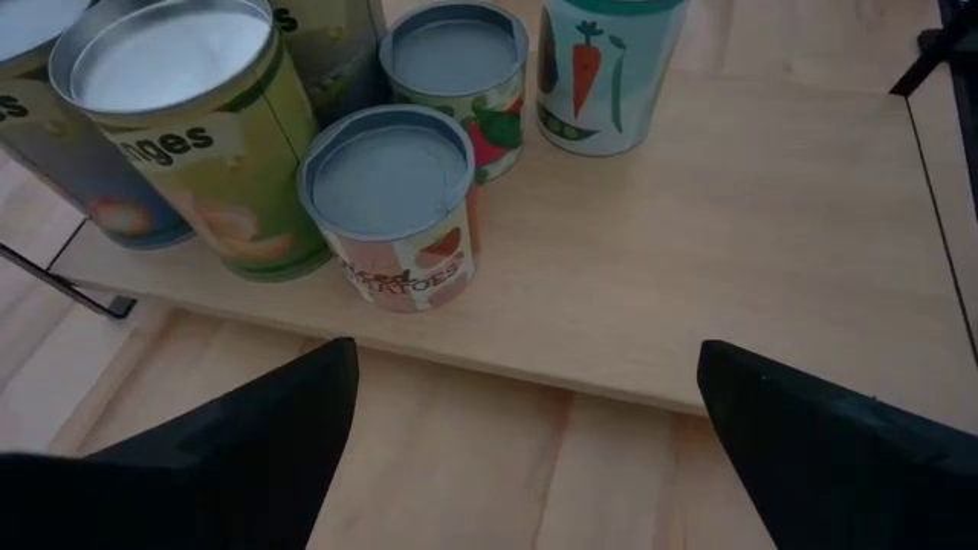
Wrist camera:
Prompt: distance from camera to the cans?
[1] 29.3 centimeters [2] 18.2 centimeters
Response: 2

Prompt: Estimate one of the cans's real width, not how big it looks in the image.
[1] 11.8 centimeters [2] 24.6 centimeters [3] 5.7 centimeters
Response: 3

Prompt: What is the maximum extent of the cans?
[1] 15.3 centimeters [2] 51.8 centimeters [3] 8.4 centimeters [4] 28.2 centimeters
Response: 3

